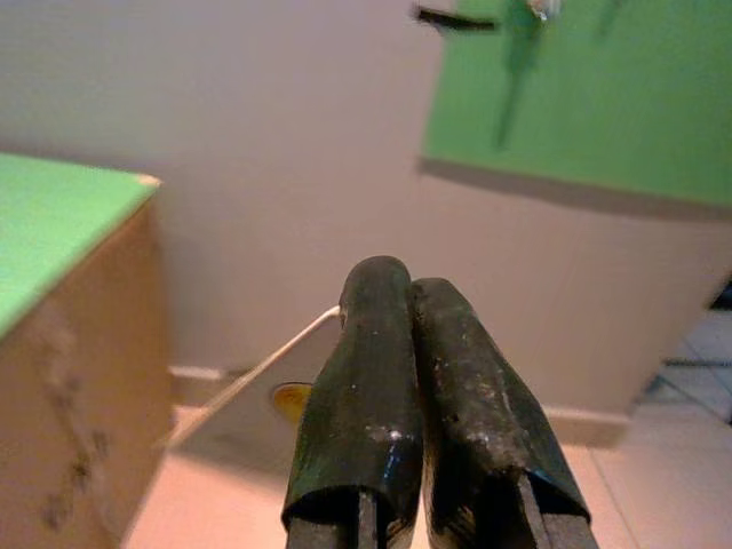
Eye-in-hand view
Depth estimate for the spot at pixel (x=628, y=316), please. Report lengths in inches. 33.4 in
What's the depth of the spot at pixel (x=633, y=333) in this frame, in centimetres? 86.7 cm
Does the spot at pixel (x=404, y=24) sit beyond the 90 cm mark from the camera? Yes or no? No
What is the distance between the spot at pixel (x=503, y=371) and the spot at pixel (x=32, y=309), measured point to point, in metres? 0.454 m
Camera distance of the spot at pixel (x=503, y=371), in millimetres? 65 mm
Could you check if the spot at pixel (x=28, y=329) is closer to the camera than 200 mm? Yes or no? No
